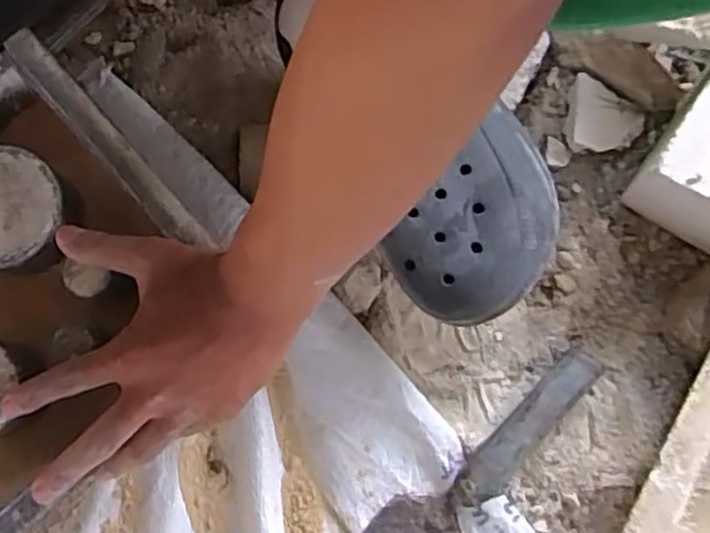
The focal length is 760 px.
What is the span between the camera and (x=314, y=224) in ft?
0.945

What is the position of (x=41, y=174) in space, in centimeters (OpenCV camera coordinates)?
(-19.4, -5.7, 44.2)

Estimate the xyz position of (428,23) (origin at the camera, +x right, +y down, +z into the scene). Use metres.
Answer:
(0.018, -0.060, 0.188)

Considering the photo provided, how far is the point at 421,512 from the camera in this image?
54.9 centimetres

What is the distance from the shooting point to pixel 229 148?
0.573 meters

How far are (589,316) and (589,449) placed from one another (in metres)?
0.092

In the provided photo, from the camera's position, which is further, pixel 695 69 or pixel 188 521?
pixel 695 69

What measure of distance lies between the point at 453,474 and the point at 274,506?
12.7 centimetres

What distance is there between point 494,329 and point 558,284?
0.058m

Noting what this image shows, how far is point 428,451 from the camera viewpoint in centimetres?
54.9

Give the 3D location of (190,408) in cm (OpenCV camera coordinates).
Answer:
(-9.2, 7.8, 41.6)

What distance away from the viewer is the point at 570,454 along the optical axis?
56.1cm

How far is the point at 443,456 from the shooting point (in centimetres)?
55.0

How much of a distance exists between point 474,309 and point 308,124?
0.259 meters

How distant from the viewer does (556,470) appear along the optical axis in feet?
1.836

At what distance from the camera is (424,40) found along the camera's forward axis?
0.632 ft

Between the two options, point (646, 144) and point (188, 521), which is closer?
point (188, 521)

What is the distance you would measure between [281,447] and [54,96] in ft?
0.955

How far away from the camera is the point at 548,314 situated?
0.577m

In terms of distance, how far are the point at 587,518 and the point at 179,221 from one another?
0.351 metres
